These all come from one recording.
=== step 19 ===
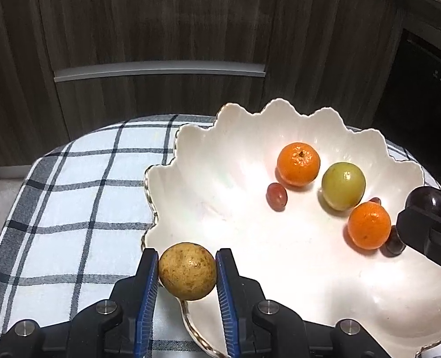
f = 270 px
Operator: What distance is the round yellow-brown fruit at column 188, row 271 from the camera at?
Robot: approximately 106 millimetres
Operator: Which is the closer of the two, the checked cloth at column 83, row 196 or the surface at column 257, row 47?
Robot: the checked cloth at column 83, row 196
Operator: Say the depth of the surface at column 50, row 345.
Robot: approximately 55 millimetres
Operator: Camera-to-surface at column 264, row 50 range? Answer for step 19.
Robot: approximately 664 millimetres
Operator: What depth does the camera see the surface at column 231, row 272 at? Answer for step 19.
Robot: approximately 100 millimetres
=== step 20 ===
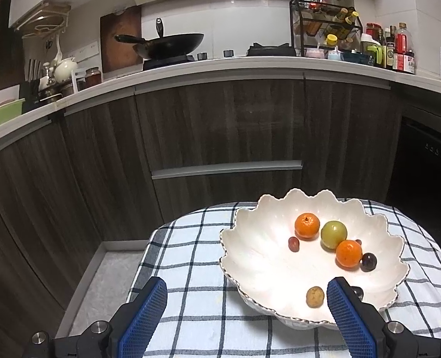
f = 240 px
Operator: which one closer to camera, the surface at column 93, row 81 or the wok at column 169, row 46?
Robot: the wok at column 169, row 46
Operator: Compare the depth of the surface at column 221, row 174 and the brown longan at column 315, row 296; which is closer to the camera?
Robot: the brown longan at column 315, row 296
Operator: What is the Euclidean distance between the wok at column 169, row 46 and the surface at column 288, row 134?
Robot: approximately 618 millimetres
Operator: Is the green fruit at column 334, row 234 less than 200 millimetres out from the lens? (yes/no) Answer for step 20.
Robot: no
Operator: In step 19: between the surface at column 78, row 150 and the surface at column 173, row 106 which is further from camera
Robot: the surface at column 173, row 106
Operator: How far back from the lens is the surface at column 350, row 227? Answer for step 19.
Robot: approximately 234 millimetres
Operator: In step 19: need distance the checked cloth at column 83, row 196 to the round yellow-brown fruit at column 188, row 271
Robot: approximately 192 millimetres
